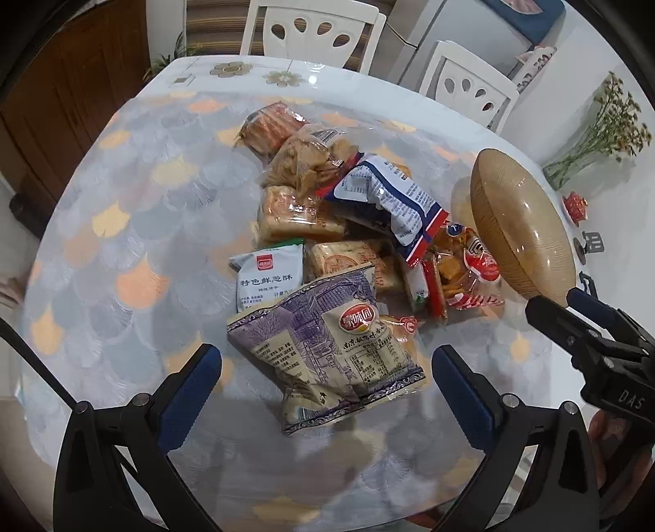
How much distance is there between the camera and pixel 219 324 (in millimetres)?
190

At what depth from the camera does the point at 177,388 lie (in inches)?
2.70

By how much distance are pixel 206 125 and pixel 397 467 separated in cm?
44.3

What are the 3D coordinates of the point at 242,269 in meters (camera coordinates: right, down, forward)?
(-0.066, -0.004, 0.196)

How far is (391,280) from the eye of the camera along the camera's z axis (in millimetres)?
210

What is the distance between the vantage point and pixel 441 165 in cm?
33.5

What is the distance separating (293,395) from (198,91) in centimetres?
44.7

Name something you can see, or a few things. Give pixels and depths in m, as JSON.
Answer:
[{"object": "white-and-green packet", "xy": [270, 278], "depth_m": 0.194}, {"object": "blue-and-white bag", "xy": [389, 201], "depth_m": 0.185}, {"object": "purple-and-beige packet", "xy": [328, 352], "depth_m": 0.153}, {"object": "table", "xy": [123, 213], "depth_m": 0.195}]

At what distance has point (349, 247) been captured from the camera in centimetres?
20.8

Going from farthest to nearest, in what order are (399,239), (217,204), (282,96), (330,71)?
1. (330,71)
2. (282,96)
3. (217,204)
4. (399,239)

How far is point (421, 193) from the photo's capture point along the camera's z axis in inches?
8.40

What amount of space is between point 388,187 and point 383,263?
6.6cm

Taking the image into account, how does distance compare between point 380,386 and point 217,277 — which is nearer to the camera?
point 380,386

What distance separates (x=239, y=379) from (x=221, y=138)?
268 mm

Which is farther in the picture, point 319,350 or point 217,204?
point 217,204

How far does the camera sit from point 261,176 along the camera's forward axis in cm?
24.9

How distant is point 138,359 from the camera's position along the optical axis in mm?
159

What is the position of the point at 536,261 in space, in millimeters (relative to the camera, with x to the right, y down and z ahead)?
(373, -24, 327)
